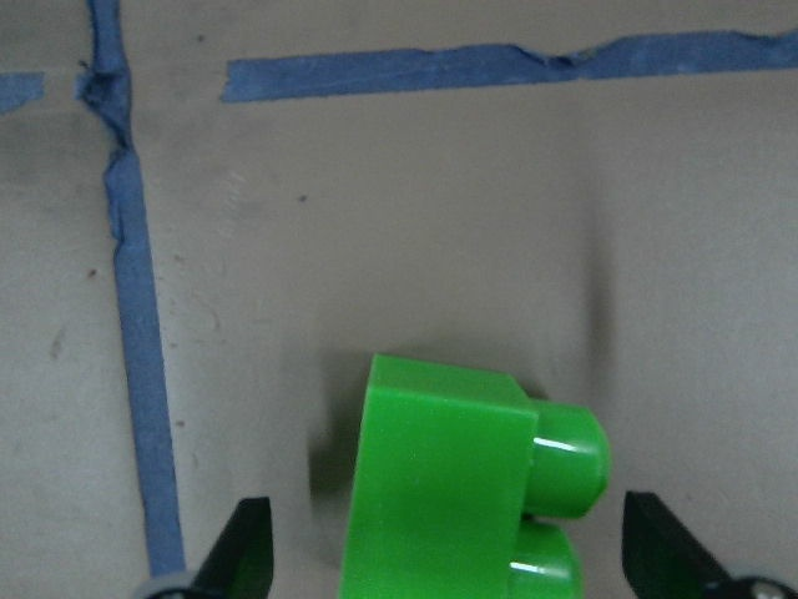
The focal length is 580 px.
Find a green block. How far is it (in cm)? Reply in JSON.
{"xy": [461, 456], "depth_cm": 12.4}
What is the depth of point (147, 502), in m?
0.16
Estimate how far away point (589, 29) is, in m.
0.14
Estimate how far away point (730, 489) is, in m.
0.16
